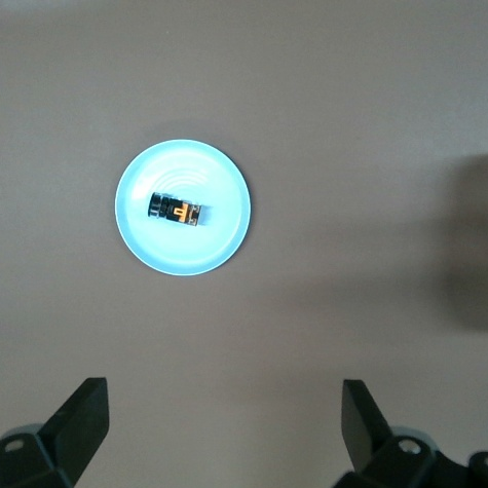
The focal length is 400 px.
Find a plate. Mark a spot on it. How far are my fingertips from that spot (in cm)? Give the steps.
Where the fingertips would meet: pixel (224, 401), depth: about 16.4 cm
Plate: pixel (192, 172), depth: about 54.8 cm
Forward = object depth - fingertip depth = 54.8 - 16.4 = 38.4 cm
Right of the fingertips: about -6.8 cm
Down from the fingertips: about -17.1 cm
Straight-line distance = sqrt(forward^2 + right^2 + down^2) = sqrt(38.4^2 + (-6.8)^2 + (-17.1)^2) = 42.6 cm
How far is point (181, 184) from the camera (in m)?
0.552
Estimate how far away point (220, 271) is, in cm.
57.5
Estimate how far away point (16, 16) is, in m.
0.532
